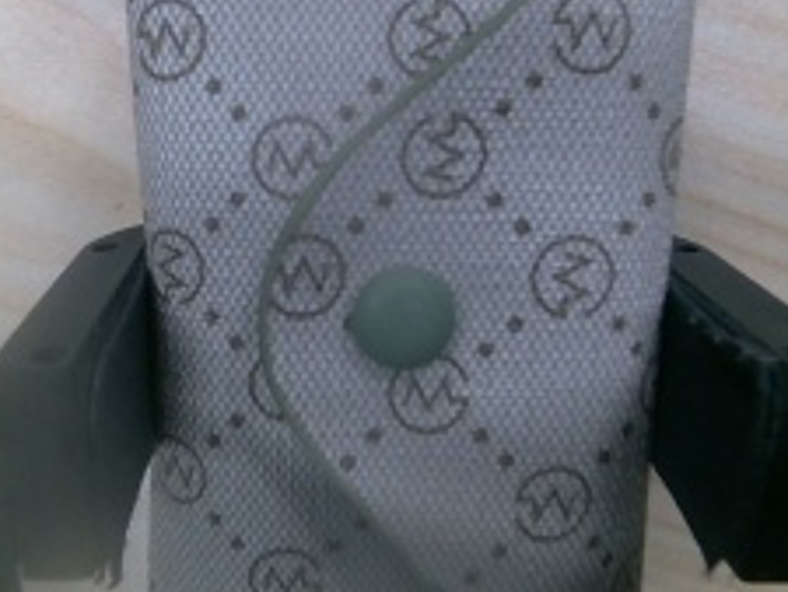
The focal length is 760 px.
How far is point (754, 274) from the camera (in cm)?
11.0
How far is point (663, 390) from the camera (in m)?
0.079
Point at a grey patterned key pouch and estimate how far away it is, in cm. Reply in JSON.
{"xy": [408, 75], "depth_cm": 6.5}
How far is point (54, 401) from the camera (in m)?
0.063
